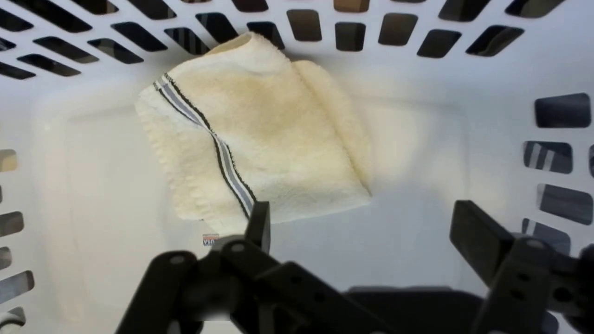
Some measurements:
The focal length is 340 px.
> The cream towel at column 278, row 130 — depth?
That's 11.0 in.
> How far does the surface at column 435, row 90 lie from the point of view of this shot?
About 11.6 in from the camera.
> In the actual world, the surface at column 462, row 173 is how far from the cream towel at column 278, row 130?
They're about 6.6 in apart.
